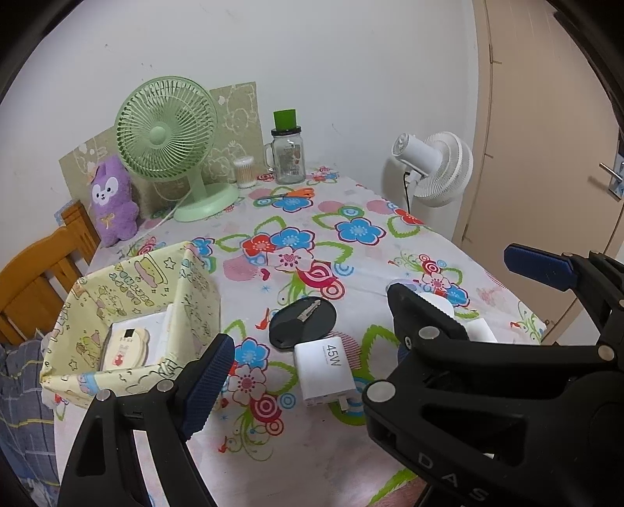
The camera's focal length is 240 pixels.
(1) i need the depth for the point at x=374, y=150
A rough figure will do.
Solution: 76 centimetres
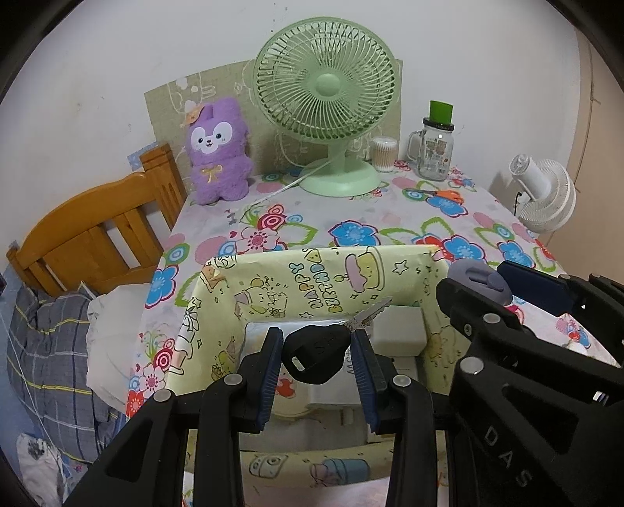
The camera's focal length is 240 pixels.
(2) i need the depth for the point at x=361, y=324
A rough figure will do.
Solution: 13 centimetres
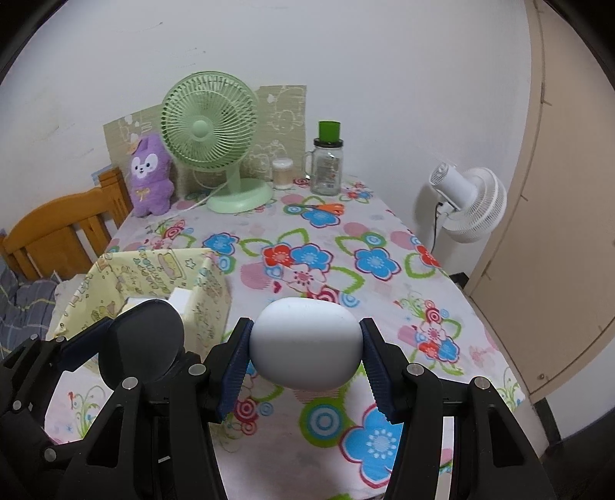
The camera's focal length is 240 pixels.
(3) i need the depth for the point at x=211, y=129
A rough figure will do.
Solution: 35 centimetres
